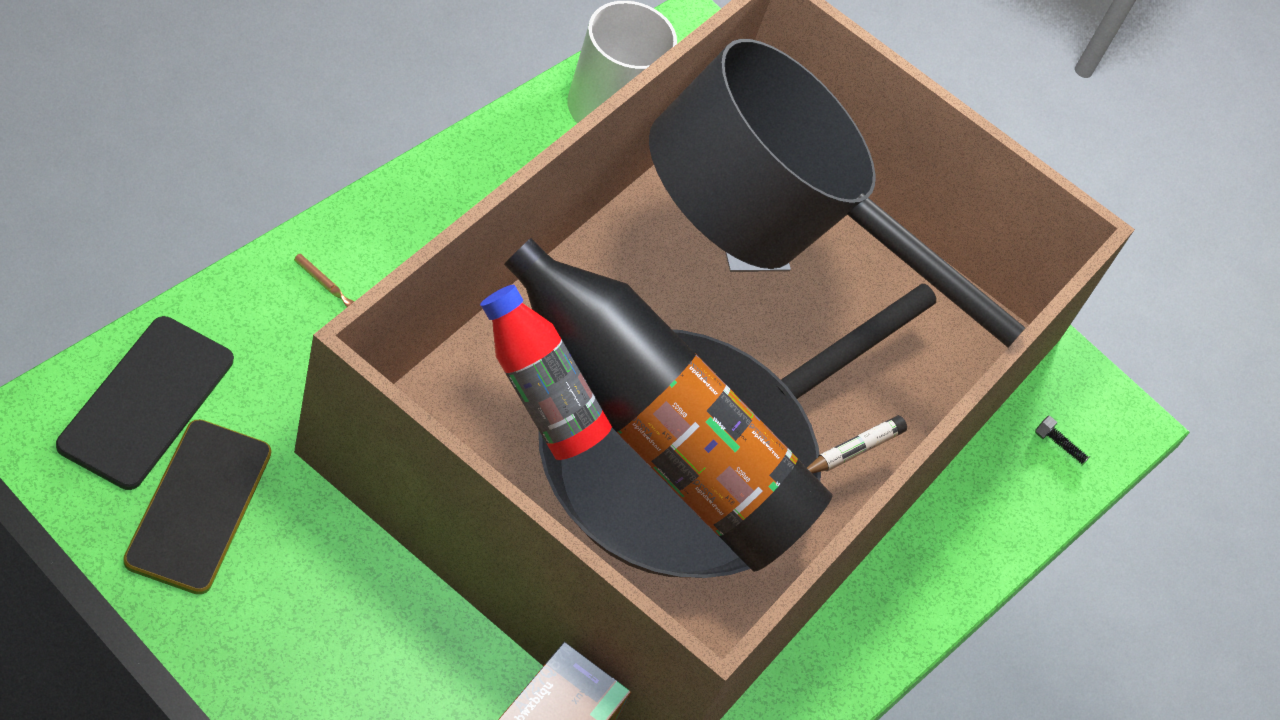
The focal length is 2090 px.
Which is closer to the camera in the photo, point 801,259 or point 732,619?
point 732,619

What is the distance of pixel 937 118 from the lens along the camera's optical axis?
1.862 metres

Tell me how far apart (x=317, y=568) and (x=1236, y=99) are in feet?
6.535

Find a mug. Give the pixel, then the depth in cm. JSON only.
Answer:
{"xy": [624, 43], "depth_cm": 196.6}

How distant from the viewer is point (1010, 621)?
255.6 cm

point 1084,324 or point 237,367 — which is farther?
point 1084,324

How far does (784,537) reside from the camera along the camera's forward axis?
1.616 m

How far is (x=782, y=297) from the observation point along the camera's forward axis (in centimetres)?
189.6

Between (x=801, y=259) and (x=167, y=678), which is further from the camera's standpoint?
(x=801, y=259)

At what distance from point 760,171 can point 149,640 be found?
1.948 feet

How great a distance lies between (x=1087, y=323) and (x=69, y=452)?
1610 mm

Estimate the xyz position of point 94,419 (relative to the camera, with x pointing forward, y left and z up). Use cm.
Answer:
(166.5, 43.4, -4.7)

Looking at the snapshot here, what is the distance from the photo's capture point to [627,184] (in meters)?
1.923

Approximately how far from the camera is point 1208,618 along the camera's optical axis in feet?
8.605

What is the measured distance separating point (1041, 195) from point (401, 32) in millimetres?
1276

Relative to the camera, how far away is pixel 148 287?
255.2cm

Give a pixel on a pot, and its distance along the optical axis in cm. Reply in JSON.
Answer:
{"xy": [765, 191], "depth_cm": 166.2}

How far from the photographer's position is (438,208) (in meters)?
1.870

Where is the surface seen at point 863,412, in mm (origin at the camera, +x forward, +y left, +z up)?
(1843, -197, -46)
